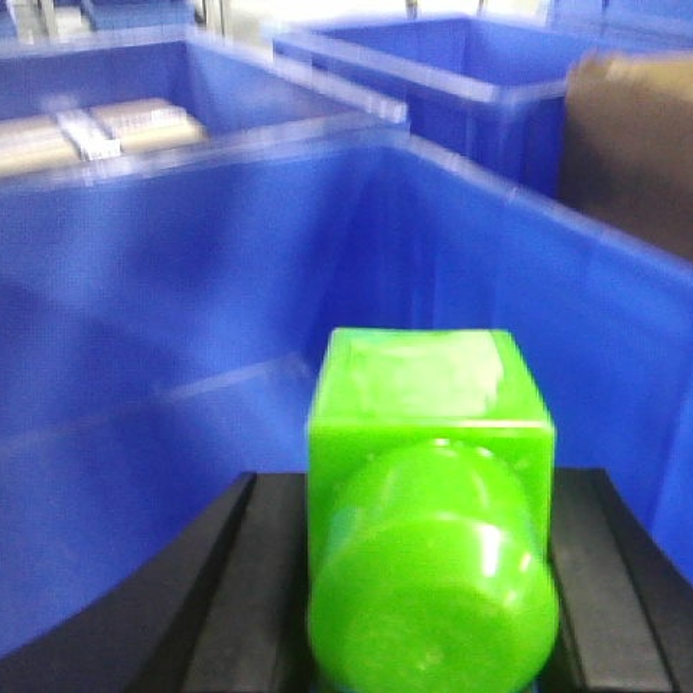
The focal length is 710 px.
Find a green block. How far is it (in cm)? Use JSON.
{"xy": [433, 598], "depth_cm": 7.6}
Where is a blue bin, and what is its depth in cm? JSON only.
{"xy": [152, 314], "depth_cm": 43.3}
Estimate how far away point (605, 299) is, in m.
0.348
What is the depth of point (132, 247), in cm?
40.9
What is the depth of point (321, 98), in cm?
59.4
